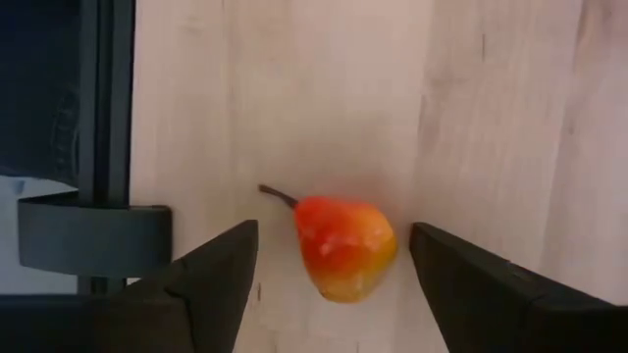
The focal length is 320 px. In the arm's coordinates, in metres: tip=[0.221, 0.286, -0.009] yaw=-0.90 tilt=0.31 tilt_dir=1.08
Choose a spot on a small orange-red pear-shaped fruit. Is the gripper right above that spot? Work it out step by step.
Small orange-red pear-shaped fruit: at (347, 240)
Spot straight below the gripper: (342, 233)
Offset right in the picture: about 0.002 m
Offset up in the picture: about 0.004 m
Picture right, in the arm's axes = (cos(yaw), sin(yaw)) = (cos(-0.90), sin(-0.90)) = (0.622, -0.783)
Picture up, in the arm's axes = (-sin(yaw), cos(yaw)) = (0.783, 0.622)
Move = offset right * picture right + offset up * picture up = 0.002 * (0.622, -0.783) + 0.004 * (0.783, 0.622) = (0.004, 0.001) m
Target = tip + move = (0.221, 0.286) + (0.004, 0.001) = (0.225, 0.287) m
Length of the move = sqrt(0.004^2 + 0.001^2) = 0.004 m
Lined up (within 0.02 m)? 0.004 < 0.02, so yes
